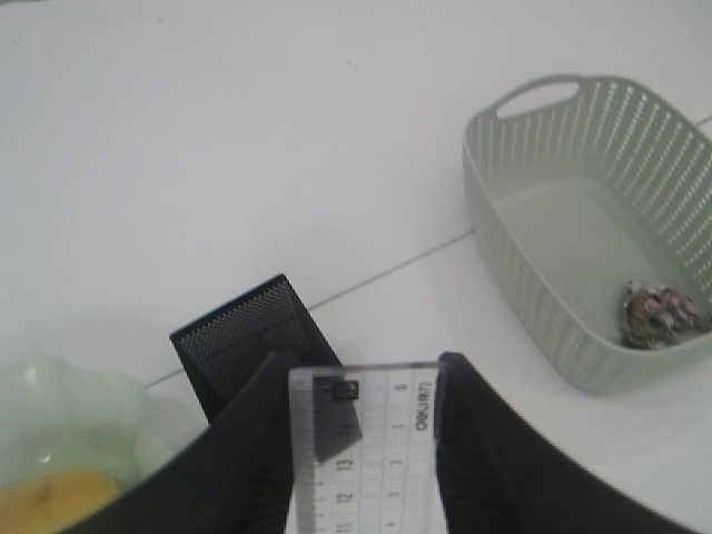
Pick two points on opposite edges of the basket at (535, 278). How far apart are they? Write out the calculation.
Physical size ≈ 22.9 cm
Edges: (587, 77), (587, 391)
Apparent size = 391 - 77 = 314 px
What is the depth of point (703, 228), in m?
0.388
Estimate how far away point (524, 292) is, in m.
0.351
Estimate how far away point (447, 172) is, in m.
0.489
